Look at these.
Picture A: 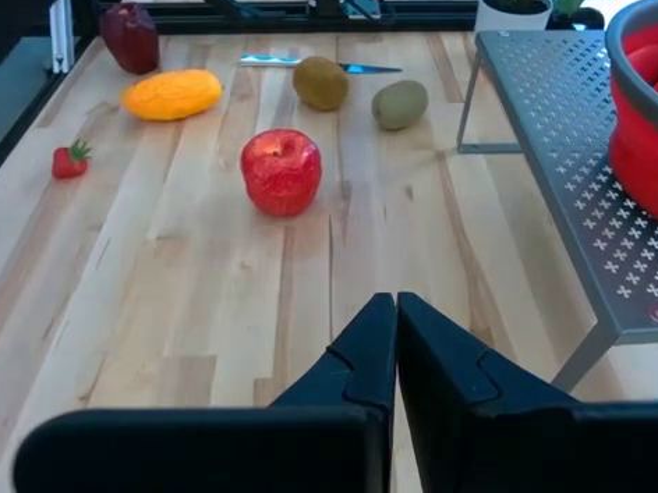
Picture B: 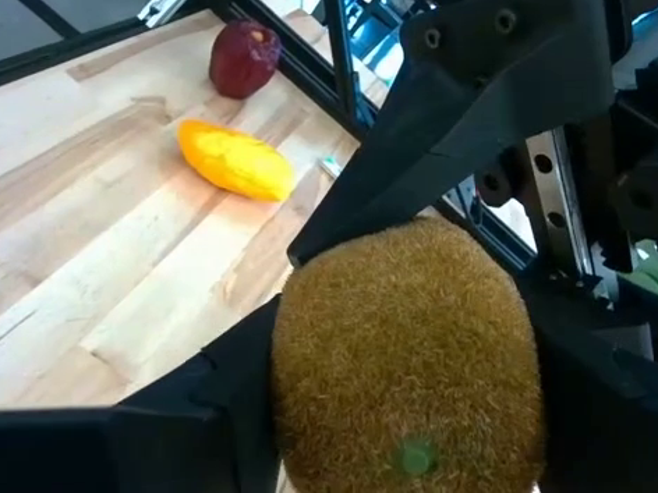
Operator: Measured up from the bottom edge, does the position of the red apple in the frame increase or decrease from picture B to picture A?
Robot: decrease
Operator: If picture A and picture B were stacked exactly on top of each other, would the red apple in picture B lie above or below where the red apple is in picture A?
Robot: above
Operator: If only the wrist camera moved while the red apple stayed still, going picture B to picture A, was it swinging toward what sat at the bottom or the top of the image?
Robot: the top
